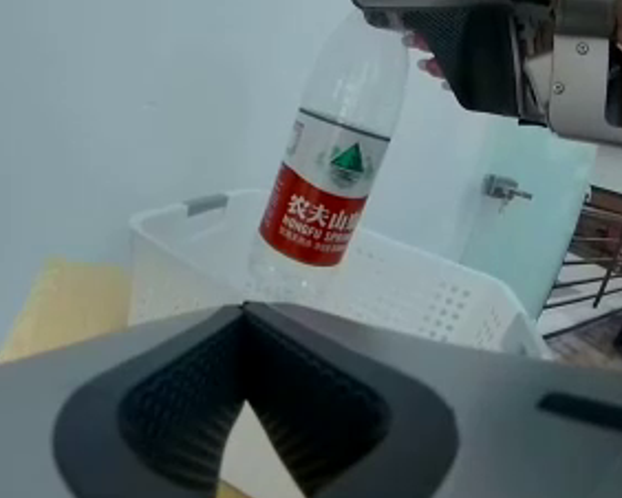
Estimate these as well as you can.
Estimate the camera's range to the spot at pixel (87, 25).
The spot at pixel (87, 25) appears at a camera distance of 56.5 centimeters.

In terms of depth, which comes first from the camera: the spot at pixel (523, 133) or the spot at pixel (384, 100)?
Looking at the spot at pixel (523, 133) and the spot at pixel (384, 100), what sits nearer the lens is the spot at pixel (384, 100).

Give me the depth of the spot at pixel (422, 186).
The spot at pixel (422, 186) is at a depth of 114.5 centimeters.

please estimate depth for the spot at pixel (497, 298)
The spot at pixel (497, 298) lies at roughly 39.6 centimeters from the camera.

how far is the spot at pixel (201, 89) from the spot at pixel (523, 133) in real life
The actual distance between the spot at pixel (523, 133) and the spot at pixel (201, 89) is close to 125.0 centimeters.

